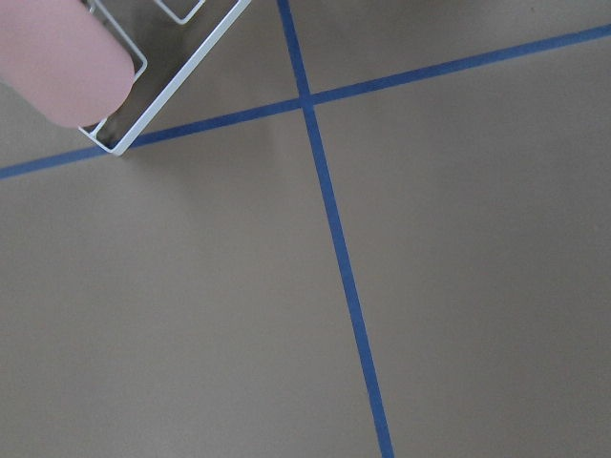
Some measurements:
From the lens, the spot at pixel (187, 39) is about 41.0 cm away.
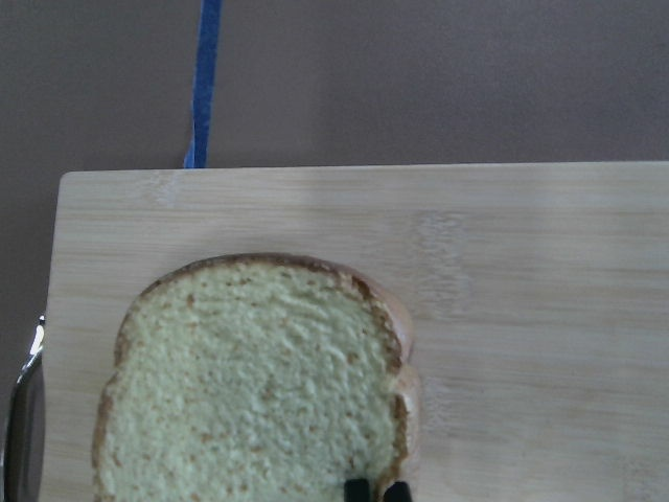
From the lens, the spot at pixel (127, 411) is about 16.8 cm away.
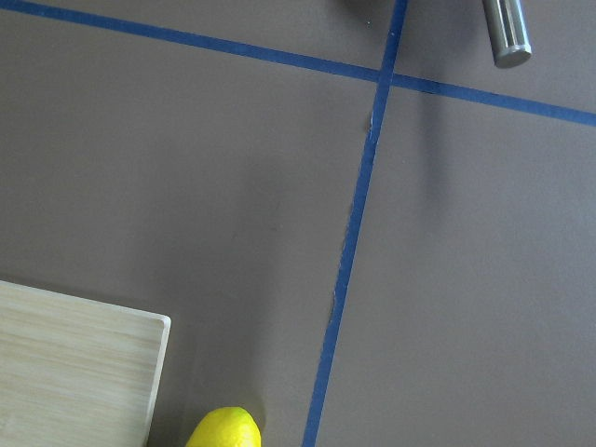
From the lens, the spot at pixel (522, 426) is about 34.4 cm away.
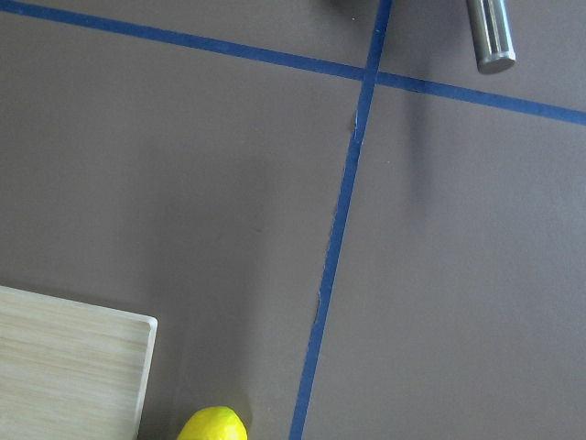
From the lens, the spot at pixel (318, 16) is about 34.2 cm away.
